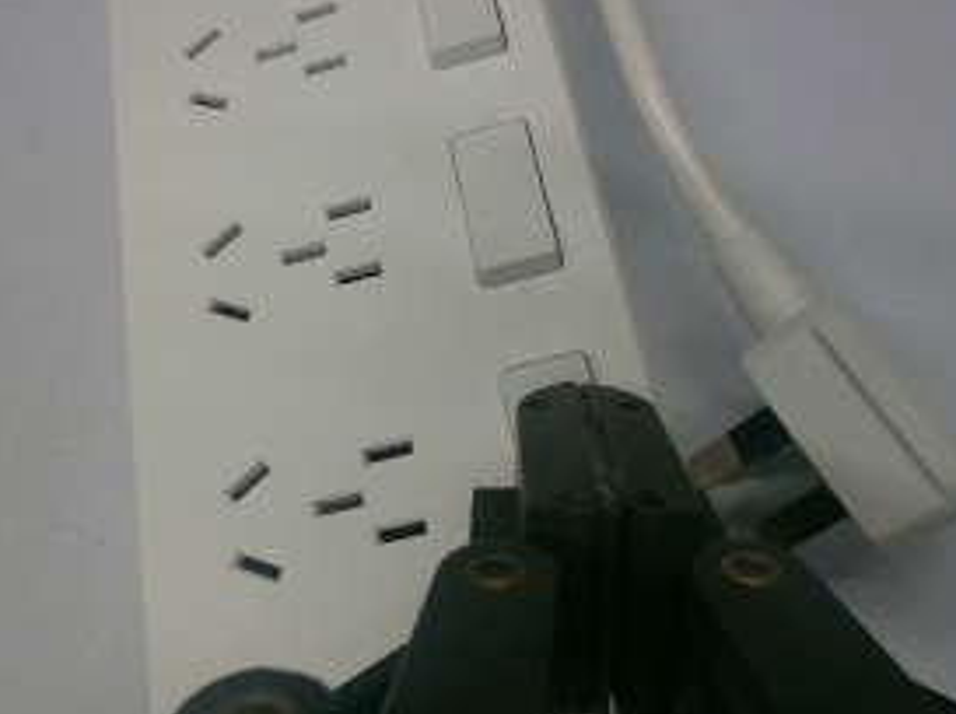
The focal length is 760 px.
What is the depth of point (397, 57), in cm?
13.9
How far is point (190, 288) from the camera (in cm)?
13.2
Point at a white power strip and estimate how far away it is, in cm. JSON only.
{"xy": [348, 309], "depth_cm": 12.6}
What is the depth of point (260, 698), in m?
0.06
